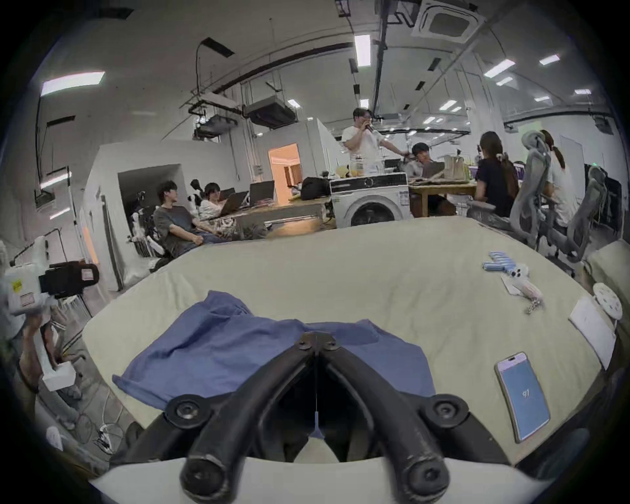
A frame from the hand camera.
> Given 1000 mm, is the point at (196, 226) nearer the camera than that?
No
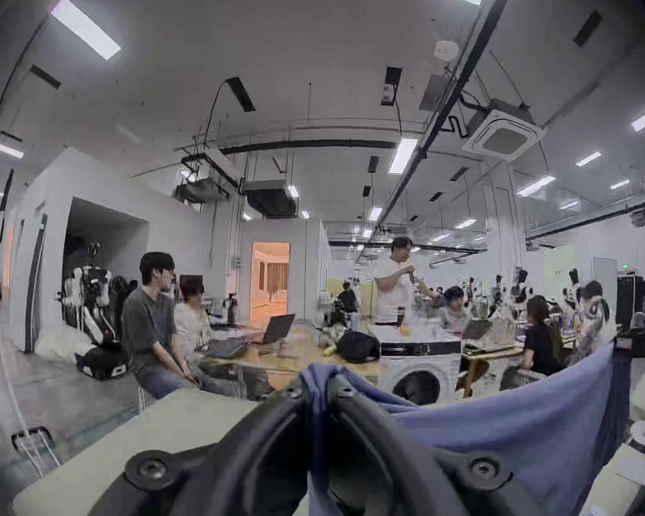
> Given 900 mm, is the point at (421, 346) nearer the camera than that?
No
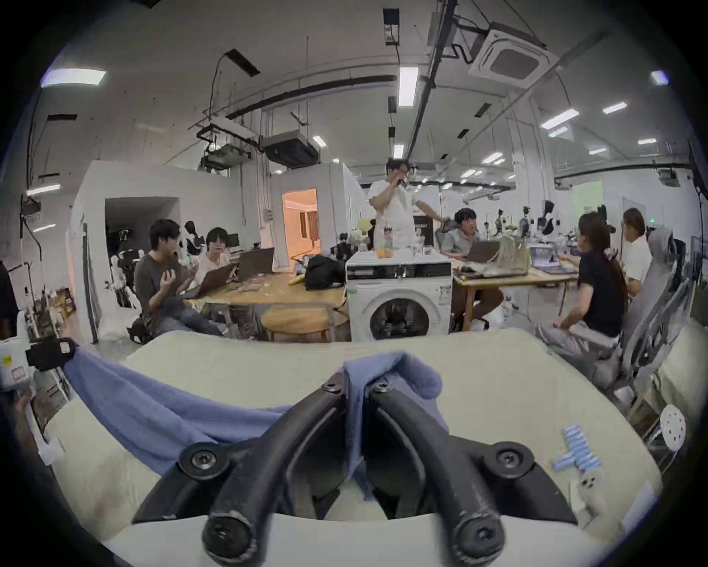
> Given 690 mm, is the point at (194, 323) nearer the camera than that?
No
